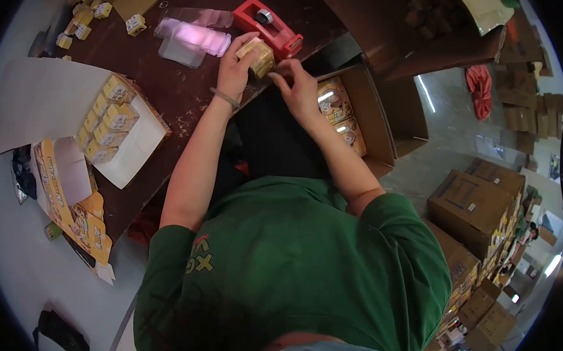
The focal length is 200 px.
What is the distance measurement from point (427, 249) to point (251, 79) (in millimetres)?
427

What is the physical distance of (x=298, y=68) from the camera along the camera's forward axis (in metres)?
0.316

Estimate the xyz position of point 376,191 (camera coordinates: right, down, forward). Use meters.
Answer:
(0.211, 0.038, 0.401)

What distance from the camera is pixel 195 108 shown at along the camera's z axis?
0.381 m

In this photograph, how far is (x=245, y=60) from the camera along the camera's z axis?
0.906 feet

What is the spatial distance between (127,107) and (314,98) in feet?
1.372

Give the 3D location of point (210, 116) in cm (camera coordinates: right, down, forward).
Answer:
(-11.5, -9.5, 29.4)

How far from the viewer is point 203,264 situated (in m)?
0.201

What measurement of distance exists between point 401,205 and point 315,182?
205 millimetres

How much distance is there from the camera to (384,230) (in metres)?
0.238

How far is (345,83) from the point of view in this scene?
0.744 m

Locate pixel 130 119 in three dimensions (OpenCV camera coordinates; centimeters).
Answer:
(-34.0, -12.0, 33.1)

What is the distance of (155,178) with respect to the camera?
0.429 m

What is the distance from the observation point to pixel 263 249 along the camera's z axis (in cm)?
22.2

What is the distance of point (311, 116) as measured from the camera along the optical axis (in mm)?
360

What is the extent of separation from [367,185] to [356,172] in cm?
4.1
